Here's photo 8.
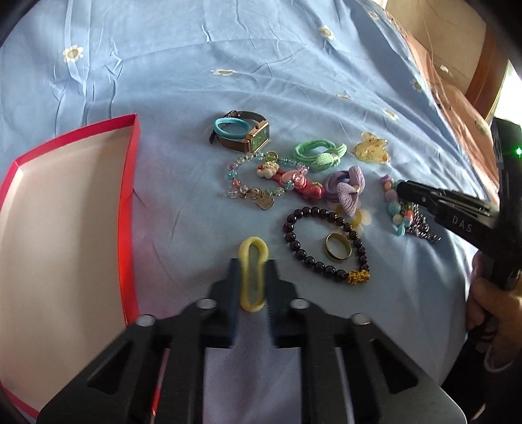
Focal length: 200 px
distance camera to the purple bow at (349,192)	153 mm
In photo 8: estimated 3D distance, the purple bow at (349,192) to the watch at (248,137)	102 mm
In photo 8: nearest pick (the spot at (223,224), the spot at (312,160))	the spot at (223,224)
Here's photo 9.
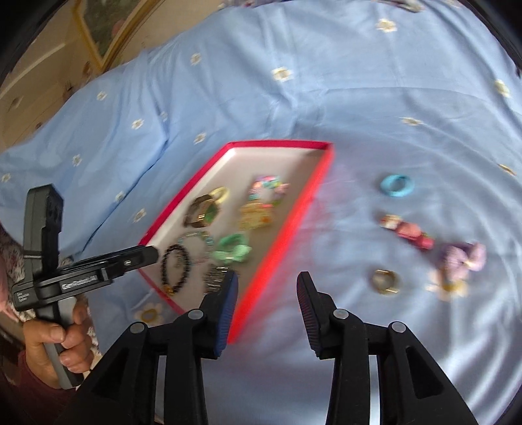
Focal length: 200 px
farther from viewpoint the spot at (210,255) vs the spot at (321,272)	the spot at (210,255)
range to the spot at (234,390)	120 mm
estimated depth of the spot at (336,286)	158 mm
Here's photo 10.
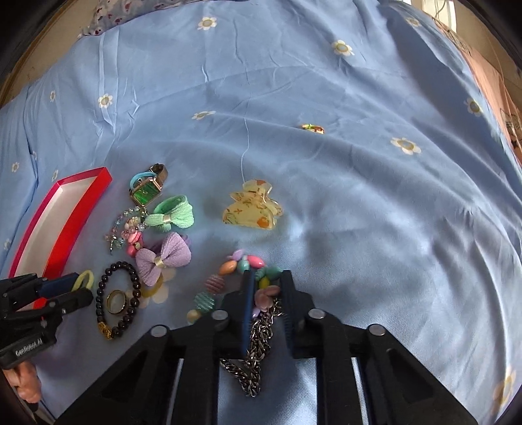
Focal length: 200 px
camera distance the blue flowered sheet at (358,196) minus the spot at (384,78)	-127 mm
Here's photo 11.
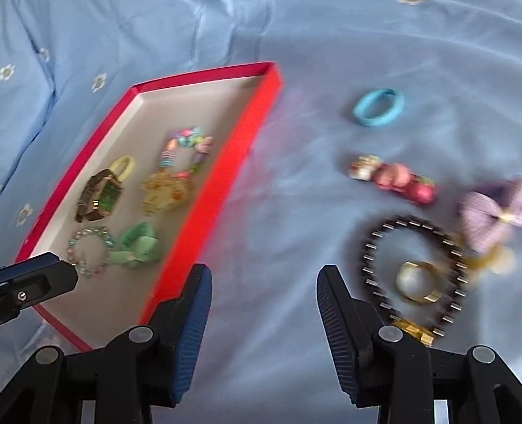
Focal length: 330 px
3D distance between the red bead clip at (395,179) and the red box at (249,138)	125 mm
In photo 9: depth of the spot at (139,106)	617 mm
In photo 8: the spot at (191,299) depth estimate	109 mm
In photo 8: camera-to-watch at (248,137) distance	175 mm
